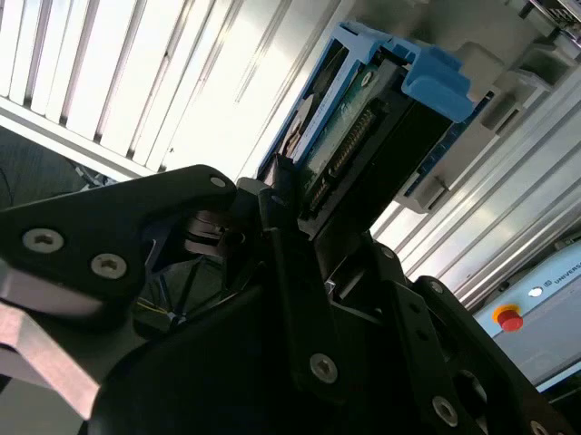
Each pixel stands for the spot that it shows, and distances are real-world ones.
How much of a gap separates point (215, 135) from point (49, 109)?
18.8 centimetres

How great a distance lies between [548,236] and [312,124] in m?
0.46

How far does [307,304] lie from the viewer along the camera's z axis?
0.08 meters

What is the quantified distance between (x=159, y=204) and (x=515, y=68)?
0.39 metres

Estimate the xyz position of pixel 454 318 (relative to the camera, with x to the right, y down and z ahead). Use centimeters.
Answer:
(5.0, 3.1, 10.7)

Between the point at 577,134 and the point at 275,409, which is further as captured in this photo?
the point at 577,134

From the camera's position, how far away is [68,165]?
1.36m

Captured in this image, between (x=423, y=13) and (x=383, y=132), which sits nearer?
(x=383, y=132)

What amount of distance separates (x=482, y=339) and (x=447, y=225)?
0.40 m

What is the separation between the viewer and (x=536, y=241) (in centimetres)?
47.8

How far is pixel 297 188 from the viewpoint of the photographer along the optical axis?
0.14 meters

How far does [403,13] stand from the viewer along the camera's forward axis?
0.34 metres

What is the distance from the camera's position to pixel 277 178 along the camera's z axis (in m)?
0.14

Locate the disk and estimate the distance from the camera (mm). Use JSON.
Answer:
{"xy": [363, 126], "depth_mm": 113}

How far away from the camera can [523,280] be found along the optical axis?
470 millimetres

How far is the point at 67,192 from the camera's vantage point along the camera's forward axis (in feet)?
4.64

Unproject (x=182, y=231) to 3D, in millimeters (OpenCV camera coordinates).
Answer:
(-31, 5, 104)

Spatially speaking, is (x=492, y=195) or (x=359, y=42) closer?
(x=359, y=42)
